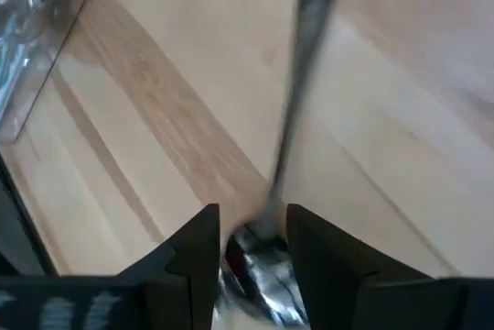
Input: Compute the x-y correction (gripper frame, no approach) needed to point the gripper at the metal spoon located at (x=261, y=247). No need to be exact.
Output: 1 centimeter right; 5 centimeters down
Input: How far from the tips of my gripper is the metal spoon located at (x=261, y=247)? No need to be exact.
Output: 7 centimeters
